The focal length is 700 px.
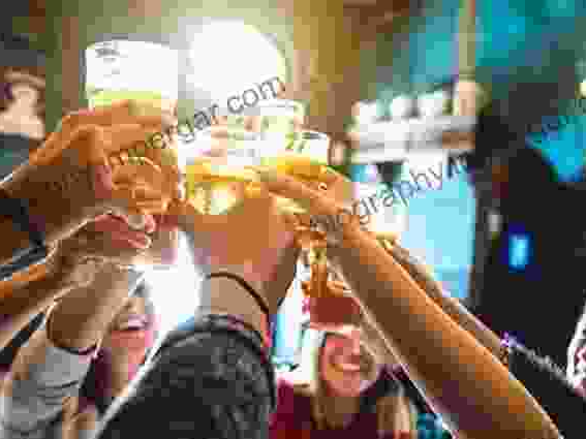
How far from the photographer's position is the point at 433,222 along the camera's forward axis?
6358mm

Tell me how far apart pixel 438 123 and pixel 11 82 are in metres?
3.50

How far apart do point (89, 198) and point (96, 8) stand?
186 inches

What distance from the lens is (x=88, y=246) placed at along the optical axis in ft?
4.18

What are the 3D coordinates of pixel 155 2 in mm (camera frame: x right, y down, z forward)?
(-1065, -1681, 5415)

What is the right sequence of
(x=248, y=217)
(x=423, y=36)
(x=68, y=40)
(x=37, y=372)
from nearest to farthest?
(x=248, y=217) → (x=37, y=372) → (x=68, y=40) → (x=423, y=36)

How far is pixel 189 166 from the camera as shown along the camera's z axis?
1.41 m

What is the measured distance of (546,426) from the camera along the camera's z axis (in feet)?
2.77

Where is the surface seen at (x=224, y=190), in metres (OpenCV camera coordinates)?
(-0.13, -0.06, 1.34)

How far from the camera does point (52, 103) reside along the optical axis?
522 cm

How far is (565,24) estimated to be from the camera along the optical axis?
5975 mm

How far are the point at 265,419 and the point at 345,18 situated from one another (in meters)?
6.37

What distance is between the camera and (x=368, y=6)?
677 cm

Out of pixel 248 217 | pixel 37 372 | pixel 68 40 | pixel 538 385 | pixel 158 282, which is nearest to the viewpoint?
pixel 248 217

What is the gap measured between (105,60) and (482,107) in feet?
16.4

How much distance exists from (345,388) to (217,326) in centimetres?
181

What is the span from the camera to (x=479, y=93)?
594 cm

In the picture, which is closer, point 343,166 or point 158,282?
point 158,282

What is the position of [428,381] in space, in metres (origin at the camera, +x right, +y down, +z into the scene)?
(0.16, 0.20, 0.85)

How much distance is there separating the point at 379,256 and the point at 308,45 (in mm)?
5604

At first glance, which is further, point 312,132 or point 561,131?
point 561,131

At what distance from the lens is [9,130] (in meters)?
5.01
